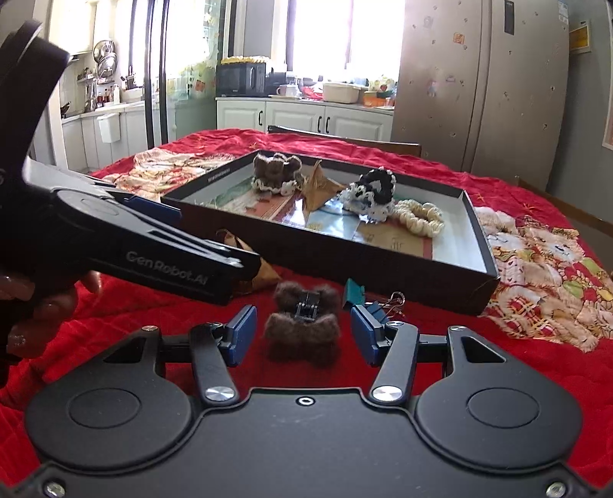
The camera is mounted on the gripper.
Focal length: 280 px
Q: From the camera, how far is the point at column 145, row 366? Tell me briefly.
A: Maybe 6.0 cm.
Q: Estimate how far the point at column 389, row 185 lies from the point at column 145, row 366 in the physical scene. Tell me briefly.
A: roughly 31.4 cm
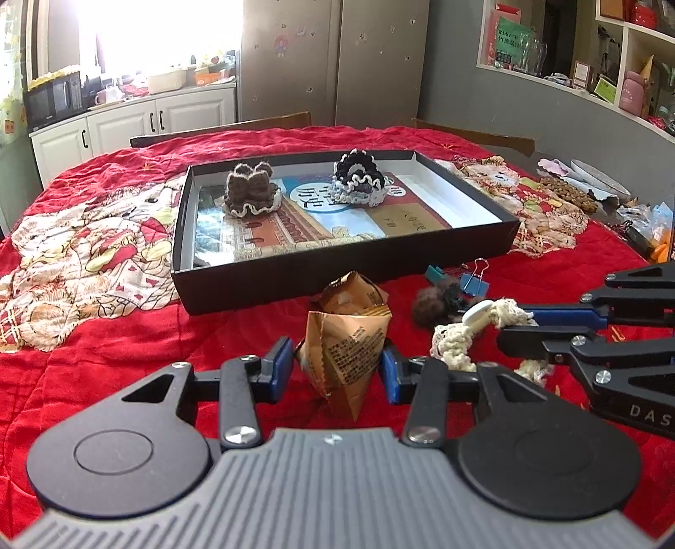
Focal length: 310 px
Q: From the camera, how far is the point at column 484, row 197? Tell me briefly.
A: Maybe 32.5 cm.
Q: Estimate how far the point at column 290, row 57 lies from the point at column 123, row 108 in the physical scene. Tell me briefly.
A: roughly 97.6 cm
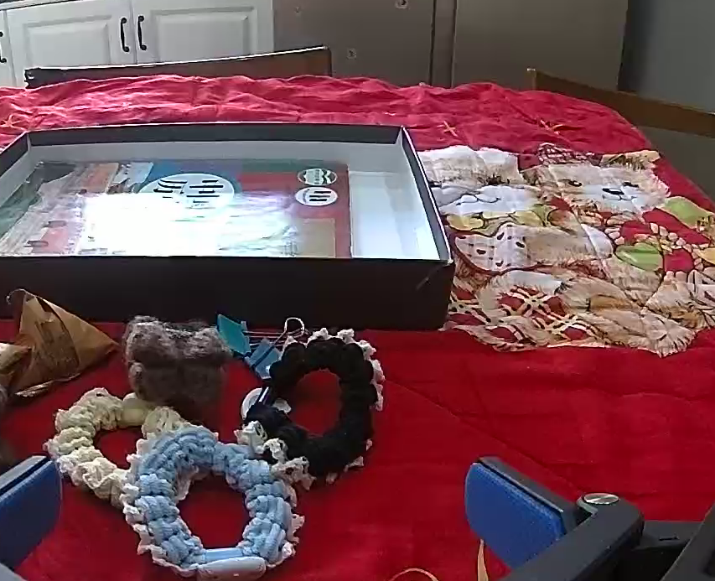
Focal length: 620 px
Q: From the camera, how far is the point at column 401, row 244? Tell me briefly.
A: Maybe 39.1 cm.
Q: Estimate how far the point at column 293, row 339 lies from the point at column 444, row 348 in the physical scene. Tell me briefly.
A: roughly 7.9 cm
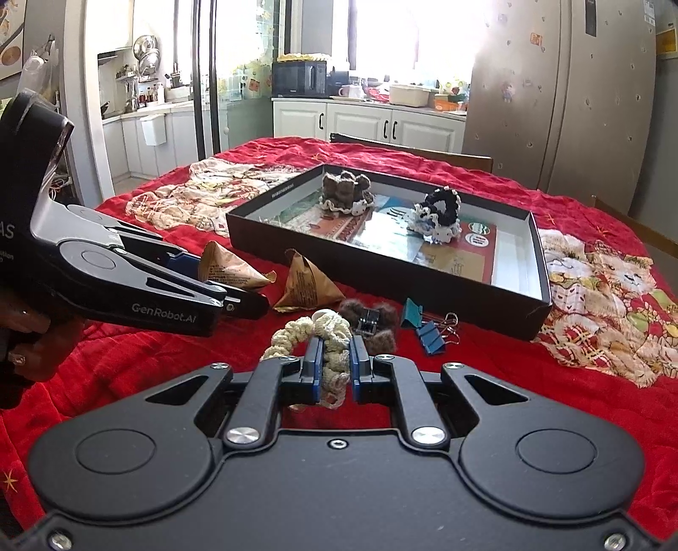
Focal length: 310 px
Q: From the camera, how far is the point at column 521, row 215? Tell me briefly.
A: Maybe 37.1 cm.
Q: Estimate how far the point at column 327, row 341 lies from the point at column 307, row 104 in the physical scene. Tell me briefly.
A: roughly 211.5 cm
